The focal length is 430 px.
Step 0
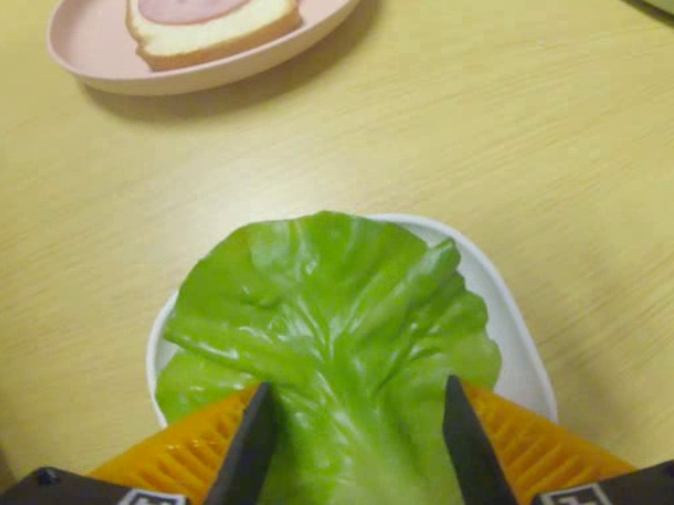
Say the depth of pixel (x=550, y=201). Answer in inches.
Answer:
7.0
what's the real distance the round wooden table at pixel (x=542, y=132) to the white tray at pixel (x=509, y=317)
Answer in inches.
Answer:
4.3
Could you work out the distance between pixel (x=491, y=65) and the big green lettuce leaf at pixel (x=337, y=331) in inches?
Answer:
7.1
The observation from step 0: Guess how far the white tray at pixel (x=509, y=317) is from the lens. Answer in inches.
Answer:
6.1
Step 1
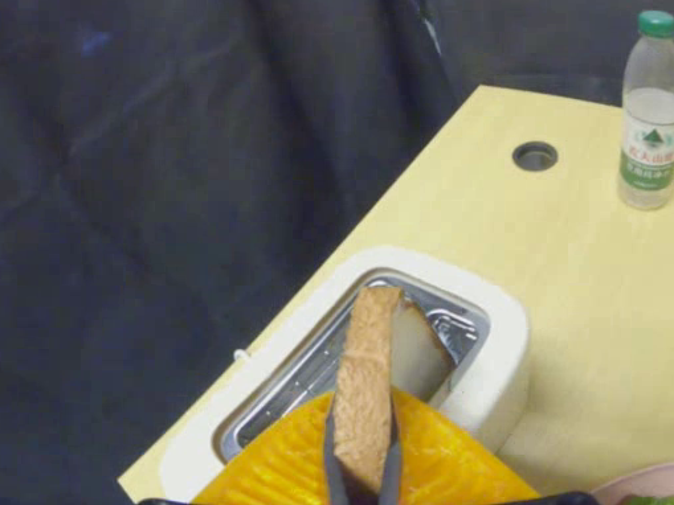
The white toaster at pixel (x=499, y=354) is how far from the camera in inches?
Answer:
7.1
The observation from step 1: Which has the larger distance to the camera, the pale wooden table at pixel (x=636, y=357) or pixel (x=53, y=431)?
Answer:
pixel (x=53, y=431)
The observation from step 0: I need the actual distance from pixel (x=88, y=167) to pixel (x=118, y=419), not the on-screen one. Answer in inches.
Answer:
5.6
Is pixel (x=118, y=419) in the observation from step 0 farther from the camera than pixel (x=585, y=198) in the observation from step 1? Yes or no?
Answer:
No.
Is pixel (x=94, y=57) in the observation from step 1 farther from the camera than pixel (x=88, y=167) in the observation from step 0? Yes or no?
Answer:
Yes.
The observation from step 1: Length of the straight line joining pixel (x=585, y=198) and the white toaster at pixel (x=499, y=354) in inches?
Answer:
13.0
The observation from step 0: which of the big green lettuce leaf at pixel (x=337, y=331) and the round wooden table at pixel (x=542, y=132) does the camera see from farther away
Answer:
round wooden table
